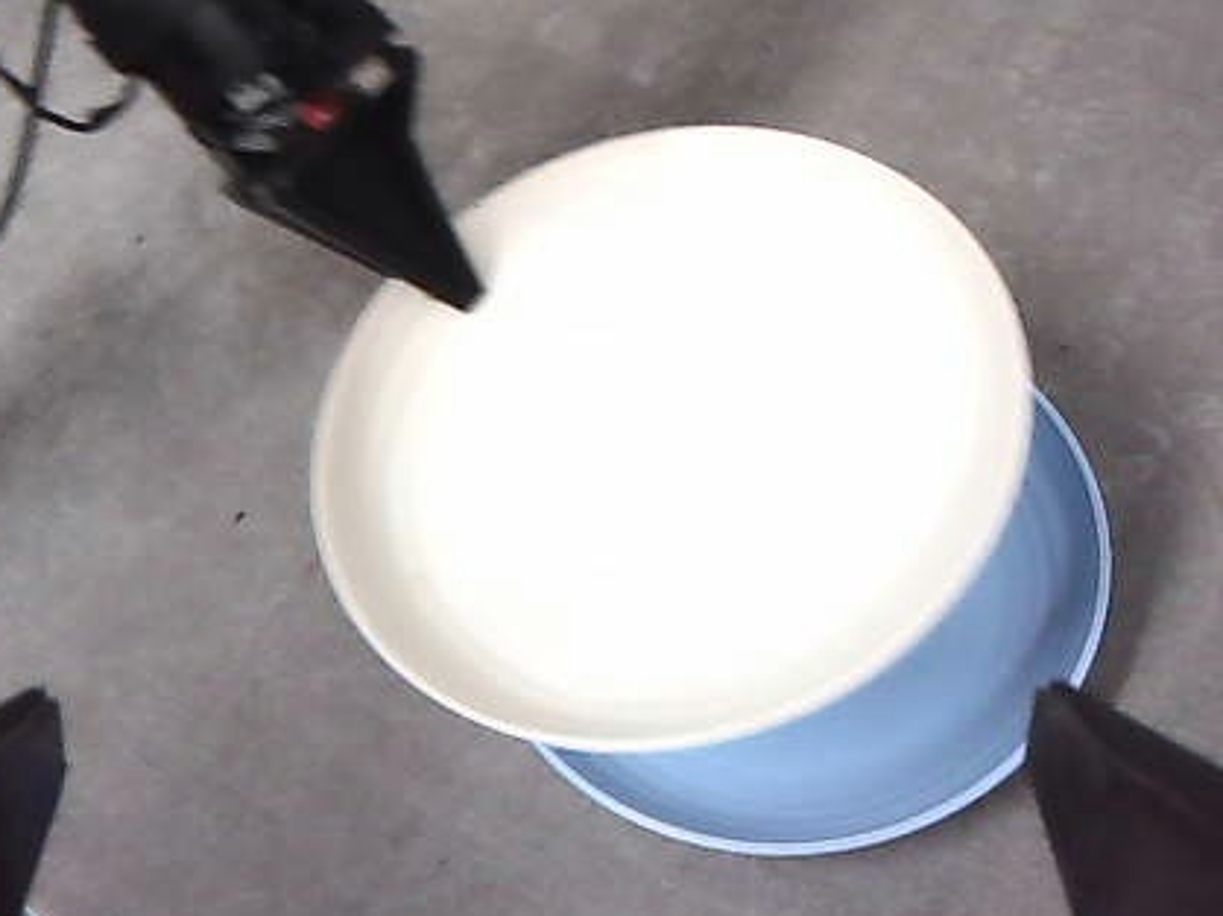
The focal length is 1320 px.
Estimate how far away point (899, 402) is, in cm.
35.6
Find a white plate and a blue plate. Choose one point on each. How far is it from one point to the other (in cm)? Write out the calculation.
White plate: at (683, 431), depth ≈ 37.9 cm
Blue plate: at (961, 724), depth ≈ 39.5 cm
Gap across the image ≈ 12.2 cm
Depth gap = 39.5 − 37.9 = 1.6 cm
Total distance = √(gap across the image² + depth gap²) = √(12.2² + 1.6²) = 12.3 cm
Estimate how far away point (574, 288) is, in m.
0.400
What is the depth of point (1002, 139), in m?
0.524
